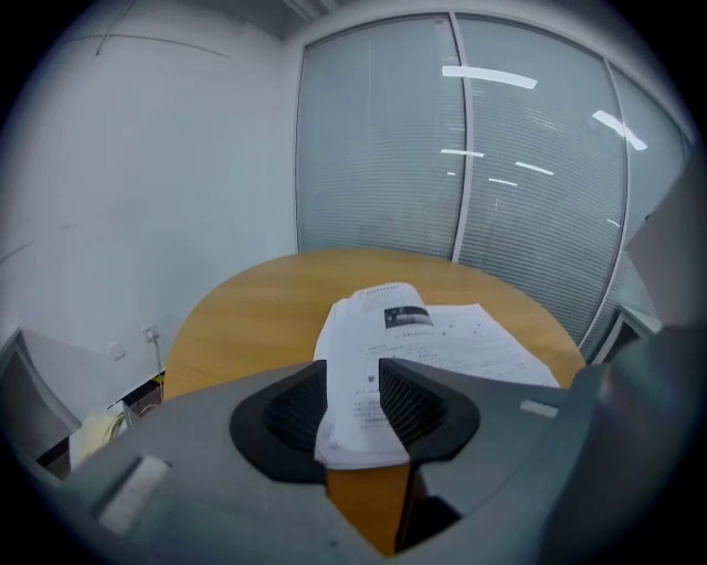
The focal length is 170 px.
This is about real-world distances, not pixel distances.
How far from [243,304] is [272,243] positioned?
0.947 metres

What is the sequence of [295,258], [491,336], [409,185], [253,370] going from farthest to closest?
[409,185] > [295,258] > [491,336] > [253,370]

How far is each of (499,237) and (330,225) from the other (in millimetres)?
1003

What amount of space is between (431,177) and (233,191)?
118.4cm

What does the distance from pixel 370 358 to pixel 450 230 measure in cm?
83.4

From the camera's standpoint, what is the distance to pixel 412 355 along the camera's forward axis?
0.722 feet

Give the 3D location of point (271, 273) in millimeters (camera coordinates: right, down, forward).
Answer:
(-280, -25, 534)

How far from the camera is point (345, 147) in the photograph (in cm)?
85.6

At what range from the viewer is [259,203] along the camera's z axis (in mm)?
1007

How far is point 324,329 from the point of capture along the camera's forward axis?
28.1 centimetres

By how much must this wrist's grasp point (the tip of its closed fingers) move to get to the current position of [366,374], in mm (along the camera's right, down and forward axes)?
(9, 67, 85)

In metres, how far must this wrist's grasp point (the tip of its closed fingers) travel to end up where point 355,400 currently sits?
0.096

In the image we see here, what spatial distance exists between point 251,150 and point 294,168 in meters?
0.330

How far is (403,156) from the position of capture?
2.458ft

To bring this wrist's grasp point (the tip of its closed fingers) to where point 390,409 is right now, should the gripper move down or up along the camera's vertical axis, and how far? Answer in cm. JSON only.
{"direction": "down", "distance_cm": 2.3}

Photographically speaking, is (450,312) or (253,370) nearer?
(253,370)

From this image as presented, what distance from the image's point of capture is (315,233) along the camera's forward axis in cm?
116.2

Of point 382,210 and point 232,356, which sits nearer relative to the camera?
point 232,356

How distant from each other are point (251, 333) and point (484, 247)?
1.020m

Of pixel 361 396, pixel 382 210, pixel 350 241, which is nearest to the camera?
pixel 361 396

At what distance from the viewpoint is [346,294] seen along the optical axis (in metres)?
0.406

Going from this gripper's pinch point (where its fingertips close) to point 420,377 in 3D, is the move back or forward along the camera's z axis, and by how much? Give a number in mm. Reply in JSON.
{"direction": "back", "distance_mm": 47}

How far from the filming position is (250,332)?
258 mm

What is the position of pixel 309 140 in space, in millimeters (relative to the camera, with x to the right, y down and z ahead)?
(-298, -964, 925)

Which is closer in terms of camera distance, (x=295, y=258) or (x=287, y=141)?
(x=295, y=258)

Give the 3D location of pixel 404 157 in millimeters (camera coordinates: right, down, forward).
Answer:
(275, -661, 749)

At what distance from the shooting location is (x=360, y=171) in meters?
0.877
